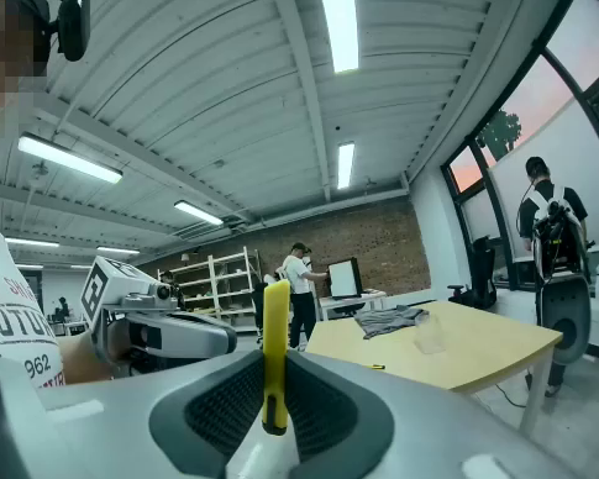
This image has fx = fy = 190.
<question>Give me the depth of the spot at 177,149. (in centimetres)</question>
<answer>202.1 centimetres</answer>
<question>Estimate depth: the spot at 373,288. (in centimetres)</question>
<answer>415.0 centimetres</answer>
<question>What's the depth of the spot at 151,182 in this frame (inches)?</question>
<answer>94.4 inches</answer>
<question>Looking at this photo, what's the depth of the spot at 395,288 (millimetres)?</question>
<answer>4038 millimetres</answer>
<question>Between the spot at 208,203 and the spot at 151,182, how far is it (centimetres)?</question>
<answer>131.6 centimetres</answer>
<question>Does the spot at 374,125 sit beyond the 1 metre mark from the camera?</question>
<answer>Yes</answer>
